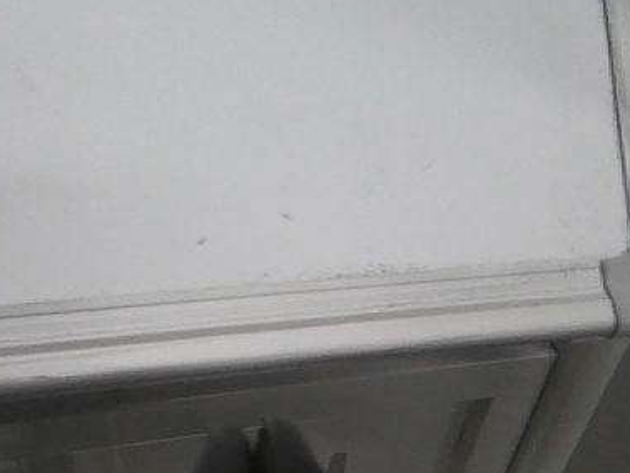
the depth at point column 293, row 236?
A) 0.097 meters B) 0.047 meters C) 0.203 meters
C
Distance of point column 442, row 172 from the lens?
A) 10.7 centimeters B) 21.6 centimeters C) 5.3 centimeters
B
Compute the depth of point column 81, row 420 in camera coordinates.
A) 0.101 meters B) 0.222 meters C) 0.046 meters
B
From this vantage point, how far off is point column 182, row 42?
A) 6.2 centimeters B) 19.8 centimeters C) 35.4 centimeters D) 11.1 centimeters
B
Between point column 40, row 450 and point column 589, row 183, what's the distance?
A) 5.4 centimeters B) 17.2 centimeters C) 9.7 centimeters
B
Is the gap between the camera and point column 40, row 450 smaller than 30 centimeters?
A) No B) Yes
B
